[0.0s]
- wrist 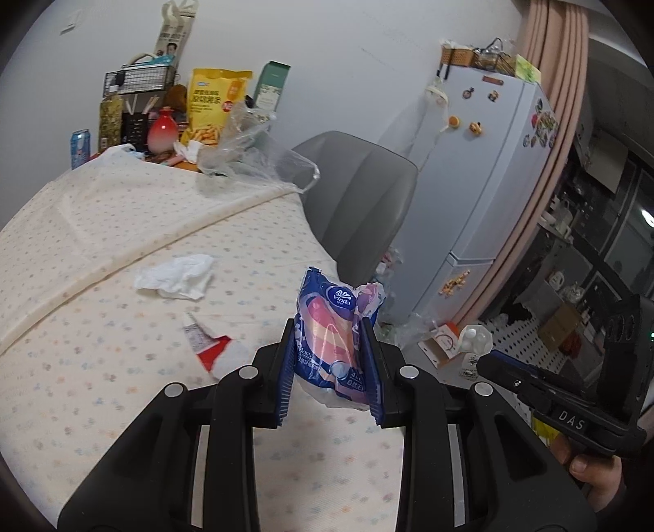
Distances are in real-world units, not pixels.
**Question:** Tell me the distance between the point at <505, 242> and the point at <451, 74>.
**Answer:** 916 millimeters

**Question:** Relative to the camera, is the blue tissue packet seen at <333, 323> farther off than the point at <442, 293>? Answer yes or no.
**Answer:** no

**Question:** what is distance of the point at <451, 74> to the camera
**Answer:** 847 millimeters

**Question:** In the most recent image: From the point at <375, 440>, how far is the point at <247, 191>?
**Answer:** 475 millimeters

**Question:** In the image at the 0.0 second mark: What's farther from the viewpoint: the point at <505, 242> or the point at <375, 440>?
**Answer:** the point at <505, 242>

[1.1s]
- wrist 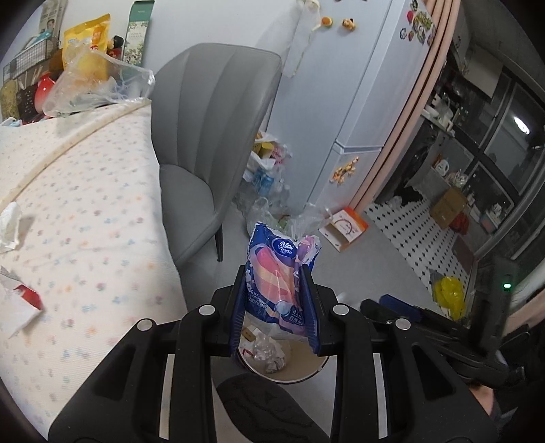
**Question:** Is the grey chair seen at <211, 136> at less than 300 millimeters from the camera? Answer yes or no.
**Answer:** no

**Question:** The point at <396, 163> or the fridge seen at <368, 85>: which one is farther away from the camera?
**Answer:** the point at <396, 163>

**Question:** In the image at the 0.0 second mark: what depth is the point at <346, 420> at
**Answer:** 200 millimeters

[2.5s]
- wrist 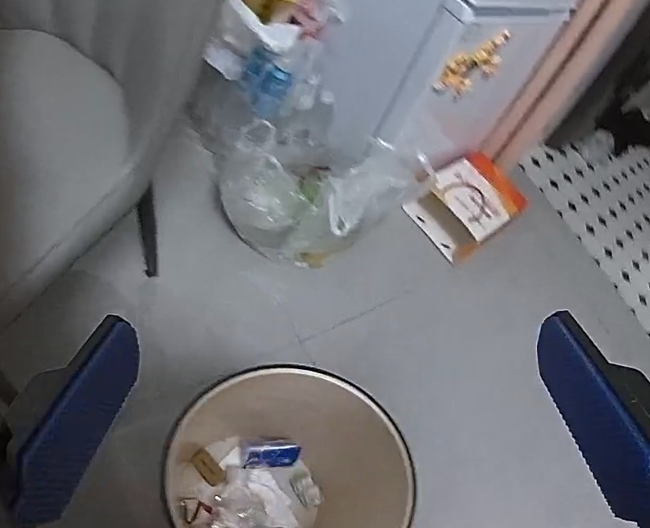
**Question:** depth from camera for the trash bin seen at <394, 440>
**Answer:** 492 millimeters

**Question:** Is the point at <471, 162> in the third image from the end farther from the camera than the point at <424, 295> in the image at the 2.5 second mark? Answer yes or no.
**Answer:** no

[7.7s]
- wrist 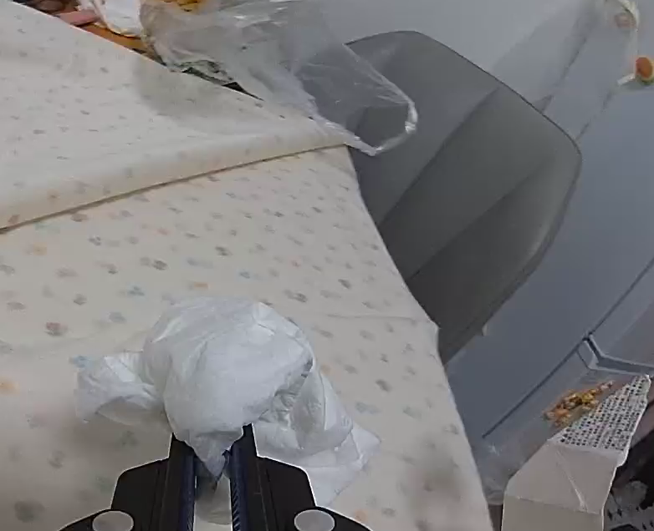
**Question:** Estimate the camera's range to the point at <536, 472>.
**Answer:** 170 millimeters

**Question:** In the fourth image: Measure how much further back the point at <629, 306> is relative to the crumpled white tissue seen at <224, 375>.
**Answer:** 831 millimeters

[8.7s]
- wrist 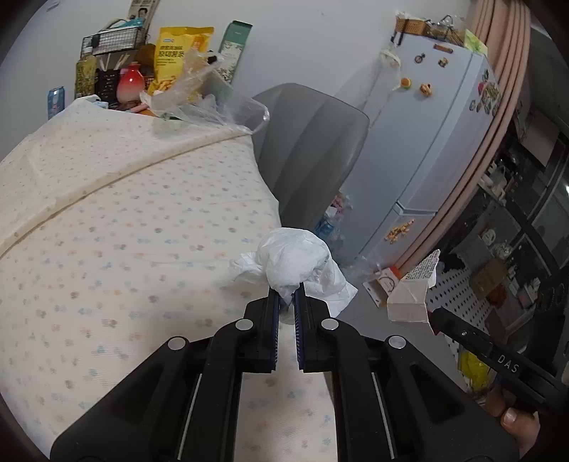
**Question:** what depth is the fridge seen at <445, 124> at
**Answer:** 644 millimeters

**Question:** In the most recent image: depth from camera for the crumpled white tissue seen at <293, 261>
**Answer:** 101 millimeters

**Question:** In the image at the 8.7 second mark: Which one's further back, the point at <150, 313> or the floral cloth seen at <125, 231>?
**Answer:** the floral cloth seen at <125, 231>

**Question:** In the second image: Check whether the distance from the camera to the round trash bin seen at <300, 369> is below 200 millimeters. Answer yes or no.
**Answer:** no

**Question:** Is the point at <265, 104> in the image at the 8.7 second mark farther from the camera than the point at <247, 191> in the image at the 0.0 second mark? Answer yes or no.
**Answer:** yes

